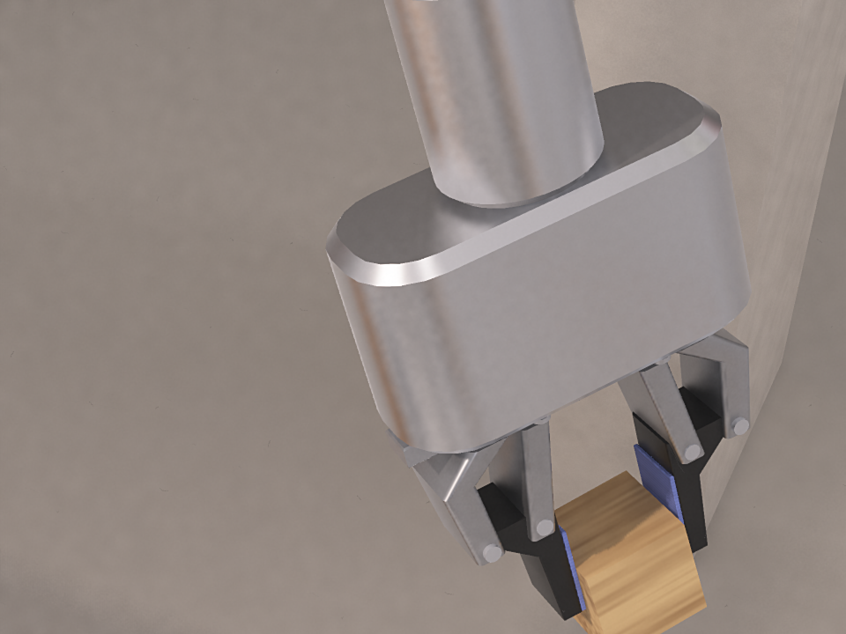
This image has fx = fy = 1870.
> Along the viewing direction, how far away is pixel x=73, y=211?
About 216 cm
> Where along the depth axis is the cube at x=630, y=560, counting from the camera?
About 48 cm
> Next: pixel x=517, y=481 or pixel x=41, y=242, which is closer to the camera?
Pixel x=517, y=481
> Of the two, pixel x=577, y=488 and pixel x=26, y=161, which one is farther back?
Pixel x=26, y=161
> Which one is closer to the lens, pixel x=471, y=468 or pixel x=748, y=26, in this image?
Pixel x=471, y=468
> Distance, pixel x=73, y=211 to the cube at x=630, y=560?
About 174 cm
